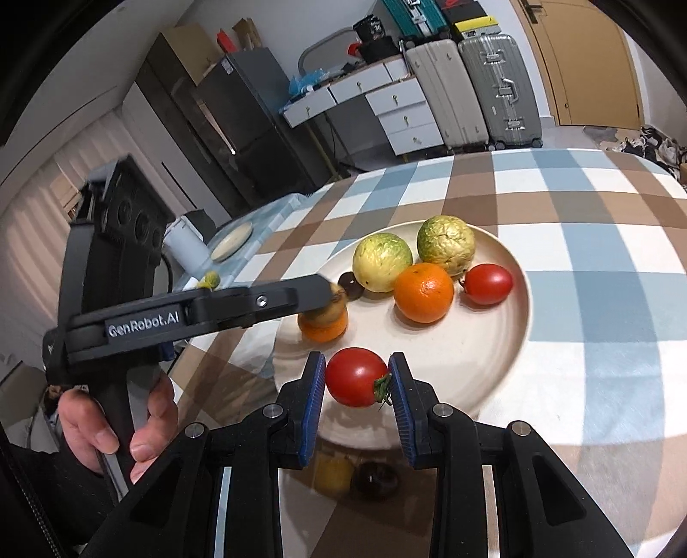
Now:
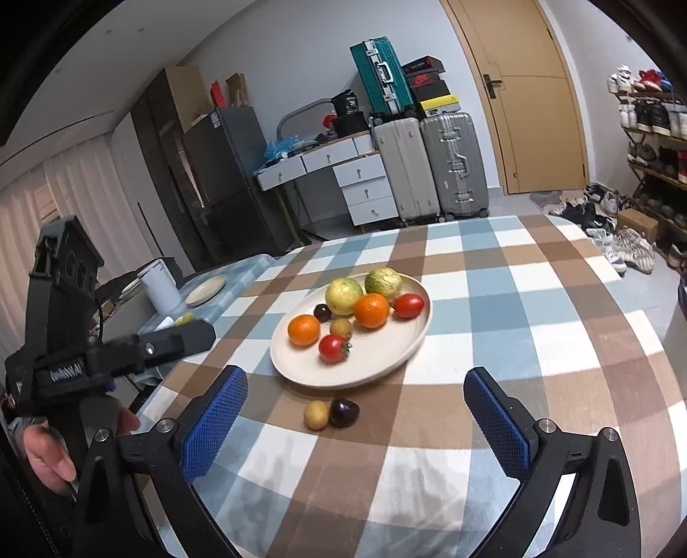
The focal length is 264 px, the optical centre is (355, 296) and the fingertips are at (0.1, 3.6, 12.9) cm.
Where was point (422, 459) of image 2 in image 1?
out of view
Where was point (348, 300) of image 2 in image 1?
[387, 273]
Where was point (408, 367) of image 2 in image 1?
[491, 402]
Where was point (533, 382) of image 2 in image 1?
[659, 447]
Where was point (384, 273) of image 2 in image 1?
[444, 229]
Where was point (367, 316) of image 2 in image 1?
[420, 305]
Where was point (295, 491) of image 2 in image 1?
out of view
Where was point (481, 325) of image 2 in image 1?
[596, 328]
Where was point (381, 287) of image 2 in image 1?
[441, 252]
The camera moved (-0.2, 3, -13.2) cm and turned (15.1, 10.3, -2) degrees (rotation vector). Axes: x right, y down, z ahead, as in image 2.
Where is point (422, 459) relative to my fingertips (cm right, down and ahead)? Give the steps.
Match in image 1: out of view, so can't triangulate
Depth ≈ 17.2 cm
Right of the camera ≈ 5.3 cm
Down from the camera ≈ 12.7 cm
Offset = (right, down, depth) − fingertips = (5.3, 12.7, 17.2) − (0.1, 3.6, 12.9) = (5.2, 9.1, 4.3) cm
Between the fingers? no
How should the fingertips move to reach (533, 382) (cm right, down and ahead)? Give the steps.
Match in image 1: (659, 447)
Lens distortion: too large to triangulate
Depth ≈ 18.6 cm
Right of the camera ≈ 15.9 cm
Down from the camera ≈ 7.7 cm
Offset = (right, down, depth) − fingertips = (15.9, 7.7, 18.6) − (0.1, 3.6, 12.9) = (15.8, 4.1, 5.7) cm
Between the fingers? no
